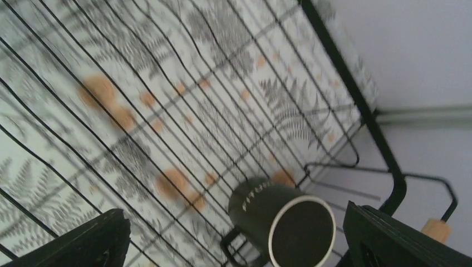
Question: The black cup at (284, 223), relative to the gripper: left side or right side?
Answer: Right

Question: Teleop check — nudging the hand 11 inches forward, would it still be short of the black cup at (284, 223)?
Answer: No

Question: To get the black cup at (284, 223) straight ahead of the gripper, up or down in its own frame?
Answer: Down

